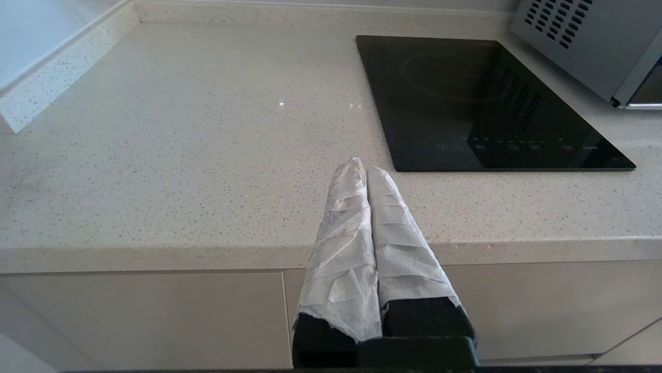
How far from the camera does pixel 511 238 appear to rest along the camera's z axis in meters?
0.333

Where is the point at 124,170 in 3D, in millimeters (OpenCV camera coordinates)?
(-234, -24, 378)

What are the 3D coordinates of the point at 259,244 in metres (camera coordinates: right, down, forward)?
(-0.067, 0.050, 0.314)

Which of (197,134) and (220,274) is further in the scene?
(197,134)

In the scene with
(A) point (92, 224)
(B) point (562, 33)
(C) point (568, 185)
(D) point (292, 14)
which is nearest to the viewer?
(A) point (92, 224)

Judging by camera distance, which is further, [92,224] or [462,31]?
[462,31]

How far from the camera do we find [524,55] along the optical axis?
673 millimetres

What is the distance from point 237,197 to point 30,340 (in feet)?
0.990

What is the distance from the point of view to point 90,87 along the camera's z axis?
1.653 ft

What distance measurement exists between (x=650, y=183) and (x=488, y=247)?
25.2cm

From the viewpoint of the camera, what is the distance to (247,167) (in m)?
0.389

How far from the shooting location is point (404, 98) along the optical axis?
51.9 cm

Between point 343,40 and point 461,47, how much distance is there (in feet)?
0.796

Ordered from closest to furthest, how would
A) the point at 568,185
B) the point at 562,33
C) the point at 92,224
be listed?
the point at 92,224 < the point at 568,185 < the point at 562,33

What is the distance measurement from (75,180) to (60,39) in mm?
291

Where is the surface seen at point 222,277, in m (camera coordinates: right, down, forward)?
(-0.109, 0.087, 0.335)

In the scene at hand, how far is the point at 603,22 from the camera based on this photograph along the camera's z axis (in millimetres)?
514

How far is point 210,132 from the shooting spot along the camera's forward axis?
0.435m

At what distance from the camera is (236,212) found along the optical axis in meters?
0.340

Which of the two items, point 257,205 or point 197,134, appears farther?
point 197,134

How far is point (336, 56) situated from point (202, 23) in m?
0.321

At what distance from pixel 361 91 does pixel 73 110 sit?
16.31 inches

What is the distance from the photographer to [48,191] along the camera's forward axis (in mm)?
350
